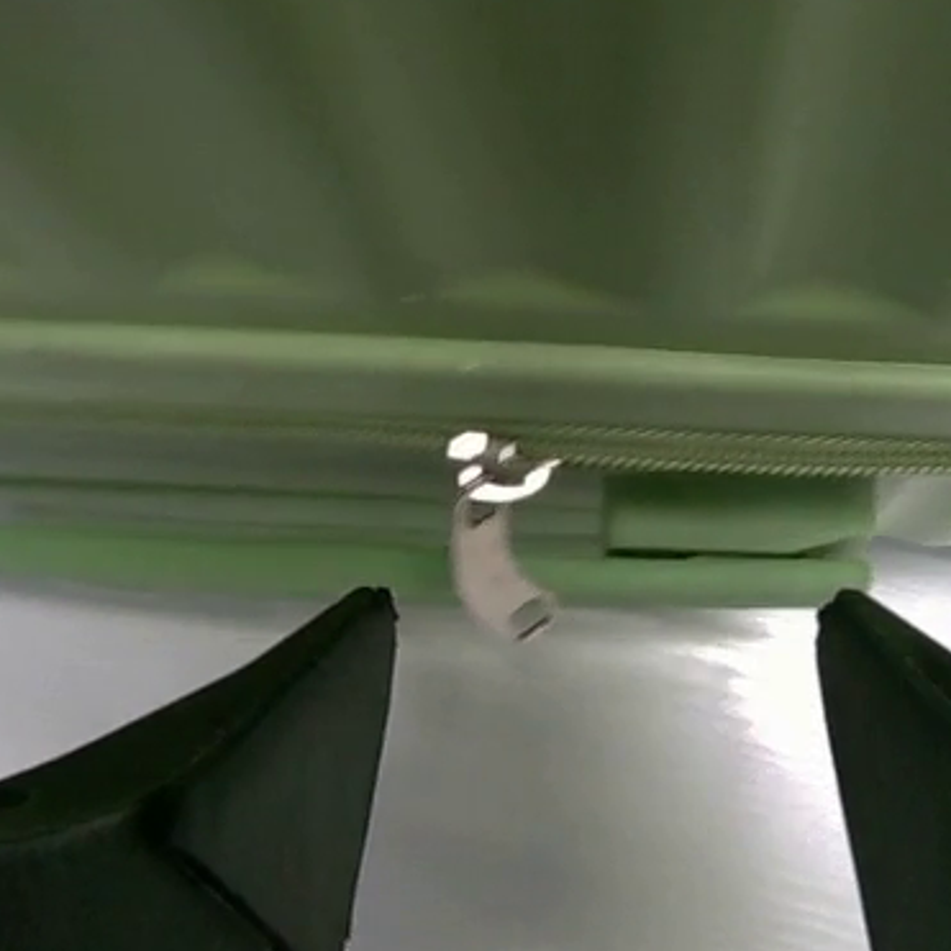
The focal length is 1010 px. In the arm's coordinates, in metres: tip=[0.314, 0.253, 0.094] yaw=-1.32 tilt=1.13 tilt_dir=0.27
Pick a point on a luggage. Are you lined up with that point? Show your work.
Luggage: at (824, 196)
Going straight down, the gripper lands at: (632, 666)
Error right in the image ≈ 0.026 m
Error up in the image ≈ 0.033 m
Image right, in the arm's axes = (cos(yaw), sin(yaw)) = (cos(-1.32), sin(-1.32)) = (0.248, -0.969)
Image up, in the arm's axes = (-sin(yaw), cos(yaw)) = (0.969, 0.248)
Move = error right × image right + error up × image up = 0.026 × (0.248, -0.969) + 0.033 × (0.969, 0.248) = (0.038, -0.017) m
Goal = tip + move = (0.314, 0.253) + (0.038, -0.017) = (0.352, 0.236) m
Length of the move = √(0.038² + (-0.017)²) = 0.042 m
Lined up (within 0.02 m)? 0.042 ≥ 0.02, so no
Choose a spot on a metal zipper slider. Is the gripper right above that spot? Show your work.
Metal zipper slider: at (498, 595)
Going straight down, the gripper lands at: (632, 666)
Error right in the image ≈ -0.020 m
Error up in the image ≈ 0.007 m
Image right, in the arm's axes = (cos(yaw), sin(yaw)) = (cos(-1.32), sin(-1.32)) = (0.248, -0.969)
Image up, in the arm's axes = (-sin(yaw), cos(yaw)) = (0.969, 0.248)
Move = error right × image right + error up × image up = -0.020 × (0.248, -0.969) + 0.007 × (0.969, 0.248) = (0.002, 0.021) m
Goal = tip + move = (0.314, 0.253) + (0.002, 0.021) = (0.316, 0.274) m
Length of the move = √(0.002² + 0.021²) = 0.021 m
Lined up (within 0.02 m)? 0.021 ≥ 0.02, so no
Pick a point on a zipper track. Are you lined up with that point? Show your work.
Zipper track: at (590, 447)
Going straight down, the gripper lands at: (632, 666)
Error right in the image ≈ -0.002 m
Error up in the image ≈ 0.026 m
Image right, in the arm's axes = (cos(yaw), sin(yaw)) = (cos(-1.32), sin(-1.32)) = (0.248, -0.969)
Image up, in the arm's axes = (-sin(yaw), cos(yaw)) = (0.969, 0.248)
Move = error right × image right + error up × image up = -0.002 × (0.248, -0.969) + 0.026 × (0.969, 0.248) = (0.025, 0.008) m
Goal = tip + move = (0.314, 0.253) + (0.025, 0.008) = (0.339, 0.261) m
Length of the move = √(0.025² + 0.008²) = 0.026 m
Lined up (within 0.02 m)? 0.026 ≥ 0.02, so no
